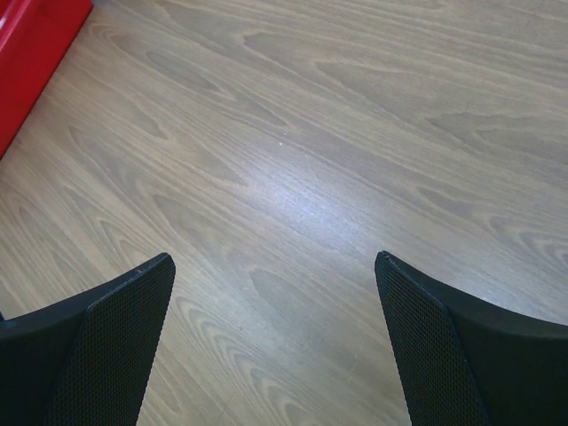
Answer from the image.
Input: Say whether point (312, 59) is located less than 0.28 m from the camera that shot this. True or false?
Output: False.
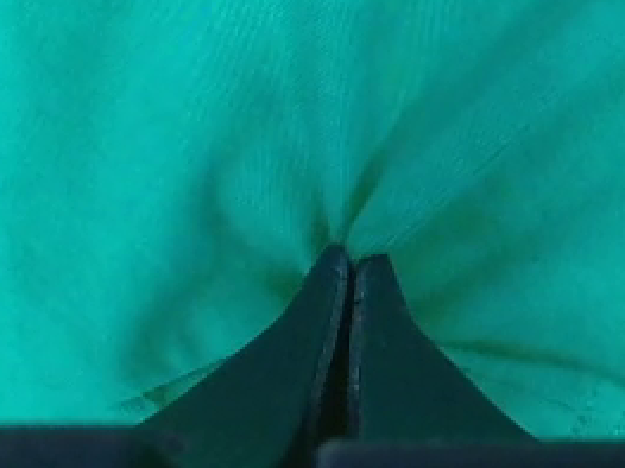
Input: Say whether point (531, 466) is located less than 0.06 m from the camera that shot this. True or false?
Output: True.
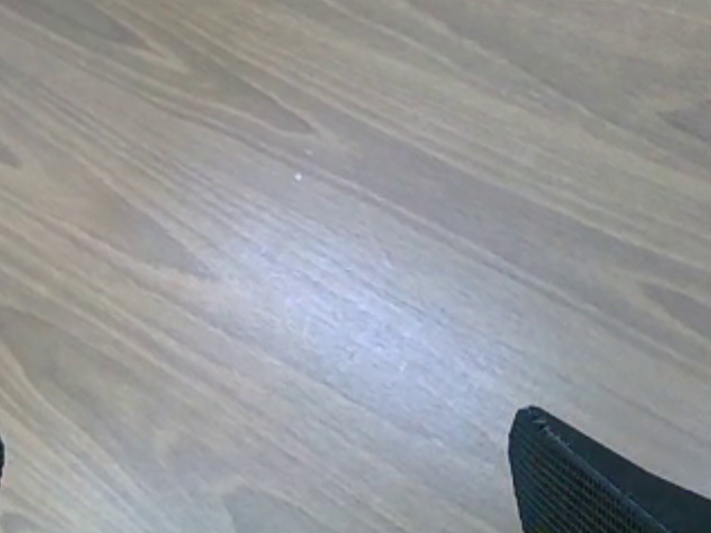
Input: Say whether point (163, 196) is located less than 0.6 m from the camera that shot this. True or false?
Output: True.
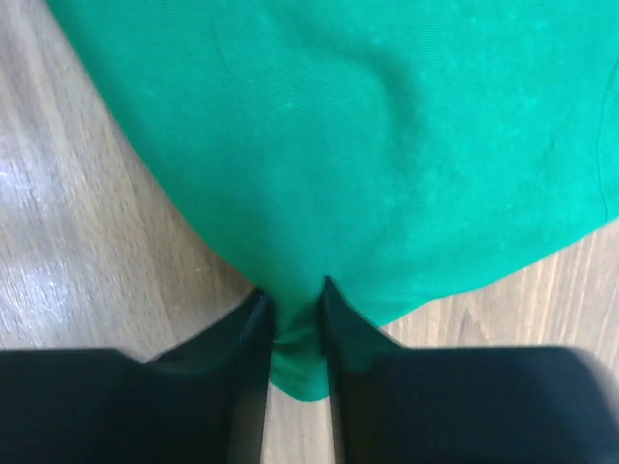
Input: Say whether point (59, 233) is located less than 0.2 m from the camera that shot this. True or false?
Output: True.
